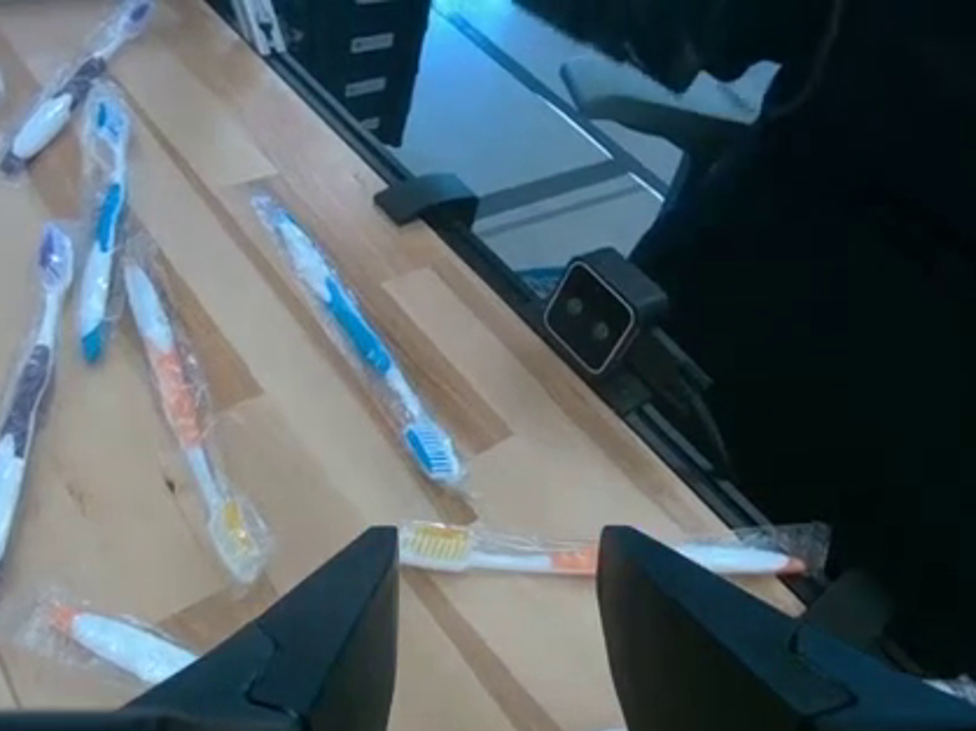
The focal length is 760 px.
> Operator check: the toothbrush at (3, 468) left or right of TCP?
Left.
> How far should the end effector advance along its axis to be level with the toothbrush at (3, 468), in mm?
162 mm.
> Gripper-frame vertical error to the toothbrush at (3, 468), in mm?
55 mm down.
